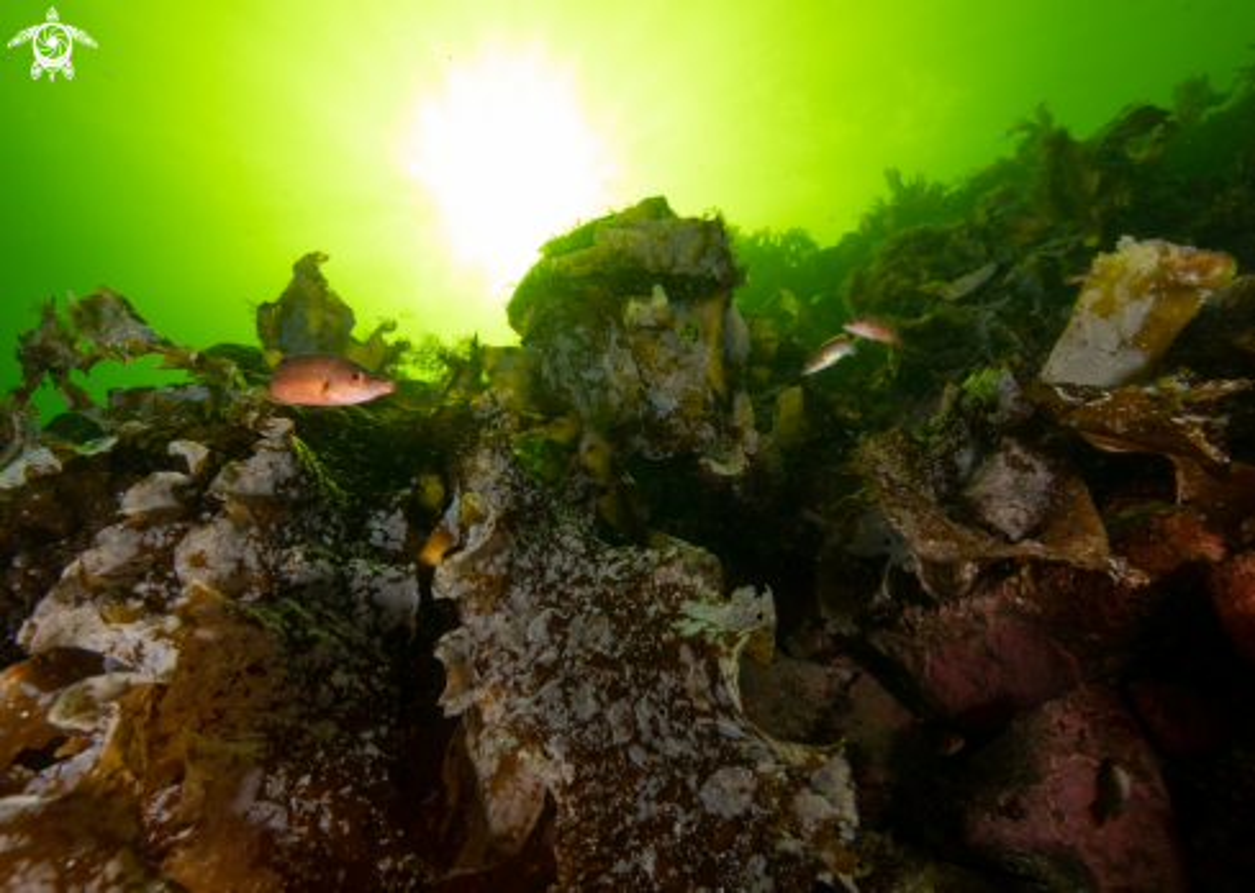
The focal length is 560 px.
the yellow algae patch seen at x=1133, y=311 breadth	129 millimeters.
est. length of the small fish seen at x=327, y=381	143 millimeters.
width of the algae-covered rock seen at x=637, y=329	285 millimeters.
